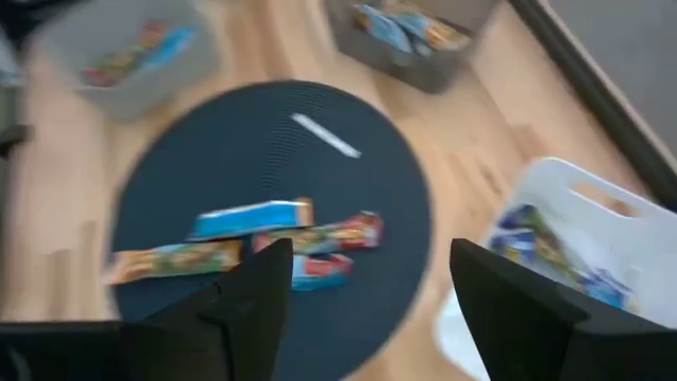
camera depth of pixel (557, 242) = 32.1 cm
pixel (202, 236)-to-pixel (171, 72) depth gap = 8.3 cm
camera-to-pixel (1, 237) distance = 42.3 cm
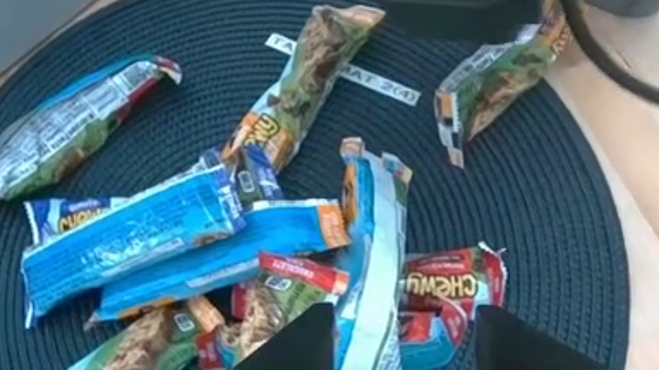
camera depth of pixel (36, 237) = 29.4 cm
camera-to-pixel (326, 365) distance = 8.6 cm
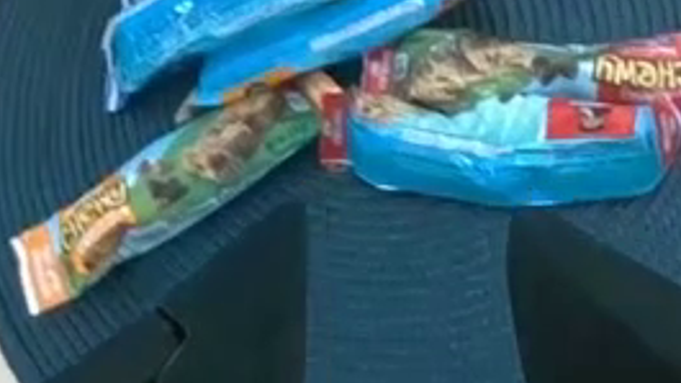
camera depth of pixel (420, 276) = 30.1 cm
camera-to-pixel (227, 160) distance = 30.9 cm
